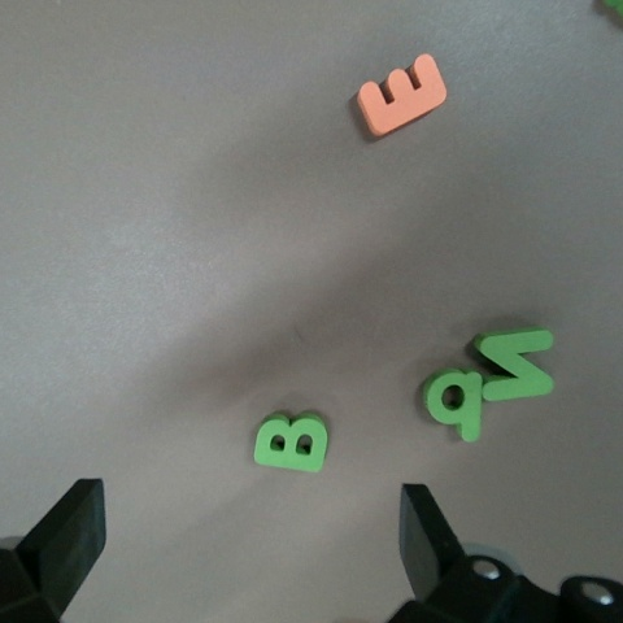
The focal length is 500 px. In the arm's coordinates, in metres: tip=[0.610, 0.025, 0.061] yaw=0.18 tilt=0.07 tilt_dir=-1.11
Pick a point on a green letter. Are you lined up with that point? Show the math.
Green letter: pixel (282, 447)
Where the gripper would land: (258, 437)
Gap right in the image ≈ 0.011 m
Gap up in the image ≈ -0.007 m
Image right, in the arm's axes = (cos(yaw), sin(yaw)) = (cos(0.18), sin(0.18)) = (0.984, 0.179)
Image up, in the arm's axes = (-sin(yaw), cos(yaw)) = (-0.179, 0.984)
Move = gap right · image right + gap up · image up = 0.011 · (0.984, 0.179) + (-0.007) · (-0.179, 0.984) = (0.012, -0.005) m
New position = tip + move = (0.610, 0.025) + (0.012, -0.005) = (0.622, 0.020) m
Length of the move = √(0.012² + (-0.005)²) = 0.013 m
Lined up (within 0.02 m)? 0.013 < 0.02, so yes
